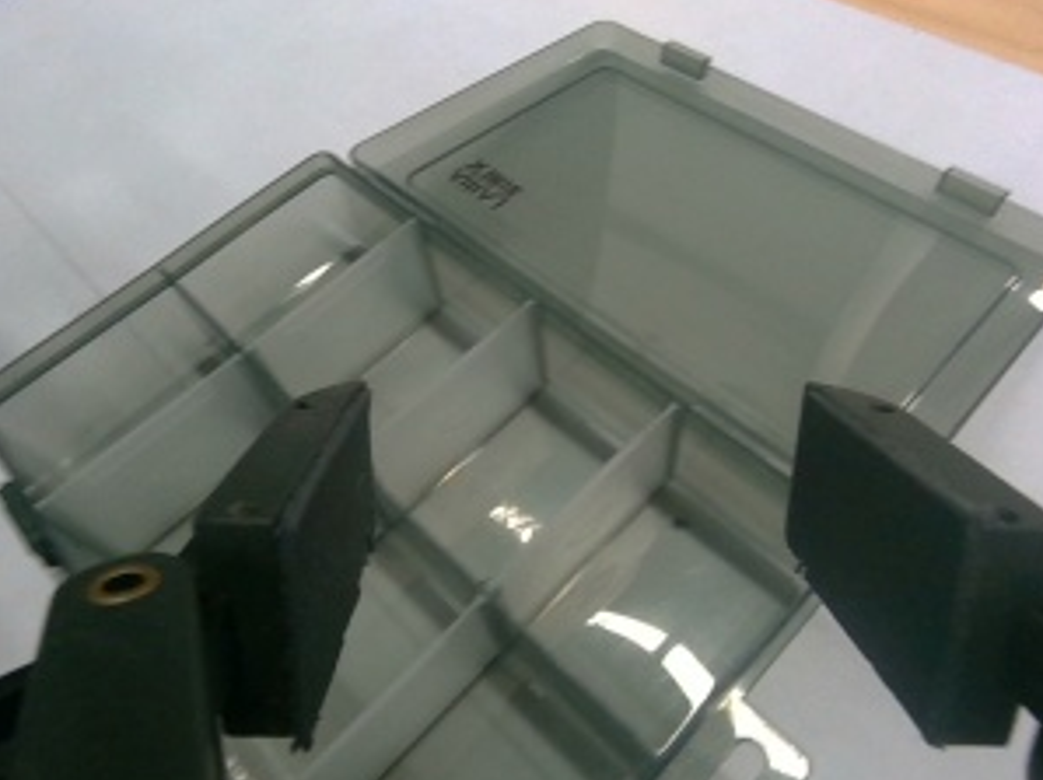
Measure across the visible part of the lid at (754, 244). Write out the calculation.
Actual size ≈ 22.1 cm
Edges: (476, 87), (991, 378)
Apparent size = √((991 − 476)² + (378 − 87)²) = 592 px
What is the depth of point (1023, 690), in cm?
6.9
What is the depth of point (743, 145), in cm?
28.3
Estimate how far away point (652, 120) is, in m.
0.296
